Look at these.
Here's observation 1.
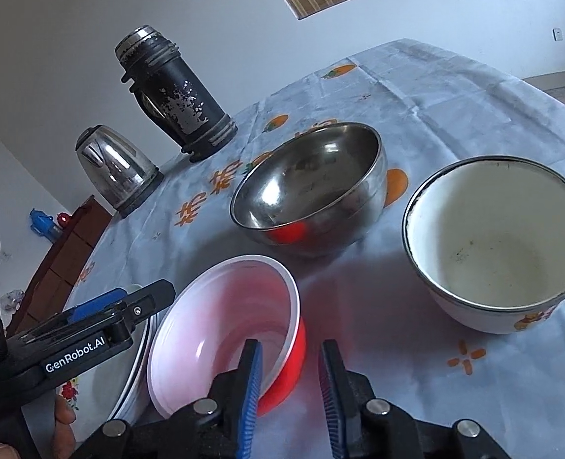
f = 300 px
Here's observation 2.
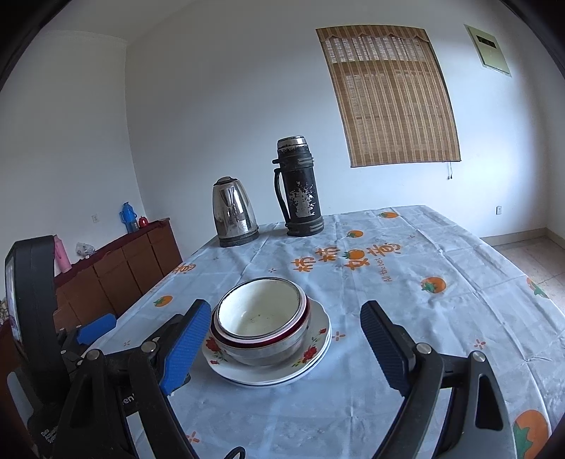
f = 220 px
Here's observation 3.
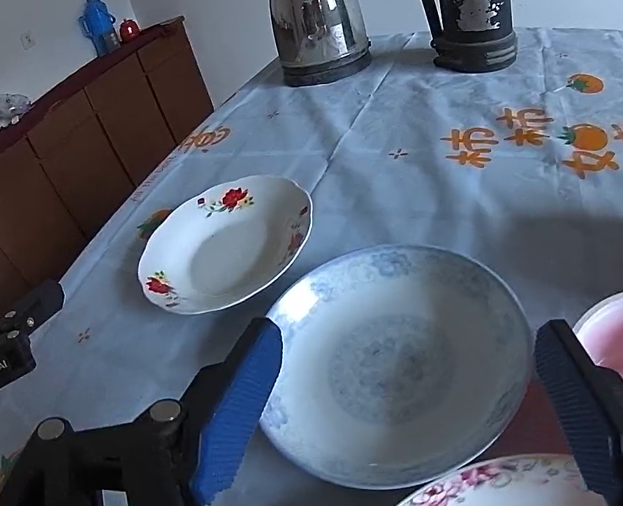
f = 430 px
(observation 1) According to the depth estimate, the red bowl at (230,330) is 22.0 centimetres from the camera.
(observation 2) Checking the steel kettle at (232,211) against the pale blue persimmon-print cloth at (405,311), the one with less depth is the pale blue persimmon-print cloth.
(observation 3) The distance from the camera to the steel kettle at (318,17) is 61.3 centimetres.
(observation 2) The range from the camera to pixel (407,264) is 42.7 centimetres.
